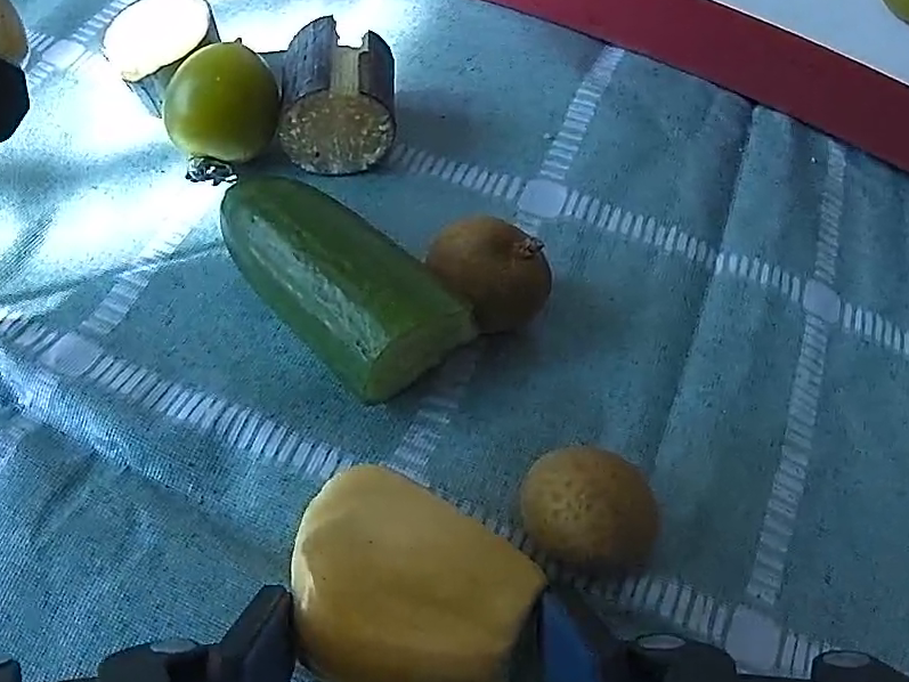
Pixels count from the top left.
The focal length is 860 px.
[request] If the gripper ignored the item closer to the image's bottom edge, which of the cut cucumber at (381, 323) or the smooth yellow fruit chunk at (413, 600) would it pick?
[reply] The cut cucumber
[request] Scanning the photo bottom row first and moving up, which gets encountered later, the smooth yellow fruit chunk or the kiwi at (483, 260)?
[reply] The kiwi
